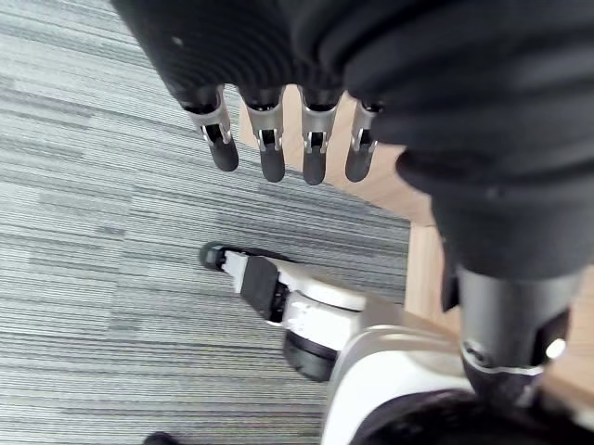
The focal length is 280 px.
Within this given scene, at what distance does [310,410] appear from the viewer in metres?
0.57

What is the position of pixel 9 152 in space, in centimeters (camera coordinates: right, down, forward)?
(-51.5, -13.8, 48.3)

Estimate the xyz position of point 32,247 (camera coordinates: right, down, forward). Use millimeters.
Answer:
(-470, 26, 481)

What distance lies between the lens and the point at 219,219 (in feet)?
1.84

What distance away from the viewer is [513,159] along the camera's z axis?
0.04m

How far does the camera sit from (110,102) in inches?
20.83

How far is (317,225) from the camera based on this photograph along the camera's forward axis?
610 millimetres

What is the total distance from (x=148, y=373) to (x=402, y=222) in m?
0.60

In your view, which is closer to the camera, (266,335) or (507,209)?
(507,209)

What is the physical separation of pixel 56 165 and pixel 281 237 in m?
0.42

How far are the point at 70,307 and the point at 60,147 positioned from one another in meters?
0.28

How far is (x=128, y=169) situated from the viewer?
528mm

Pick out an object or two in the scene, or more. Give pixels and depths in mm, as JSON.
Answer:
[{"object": "carpet", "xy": [93, 232], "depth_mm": 506}]

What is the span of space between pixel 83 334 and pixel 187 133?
1.342ft

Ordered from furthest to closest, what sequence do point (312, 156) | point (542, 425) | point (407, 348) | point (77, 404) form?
1. point (77, 404)
2. point (312, 156)
3. point (407, 348)
4. point (542, 425)

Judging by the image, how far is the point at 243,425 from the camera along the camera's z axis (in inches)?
21.15

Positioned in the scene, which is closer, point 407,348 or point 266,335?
point 407,348

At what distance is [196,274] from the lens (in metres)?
0.54
